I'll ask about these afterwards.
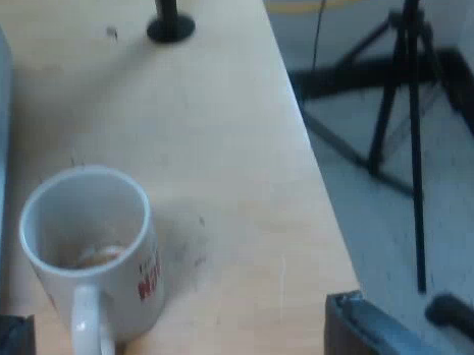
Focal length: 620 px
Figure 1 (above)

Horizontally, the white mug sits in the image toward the left.
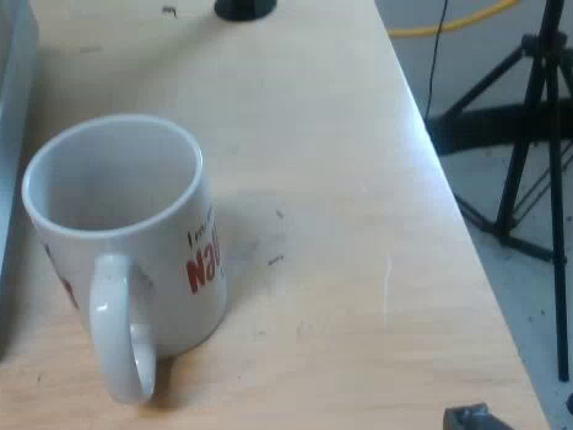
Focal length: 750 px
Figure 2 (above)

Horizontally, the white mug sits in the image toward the left.
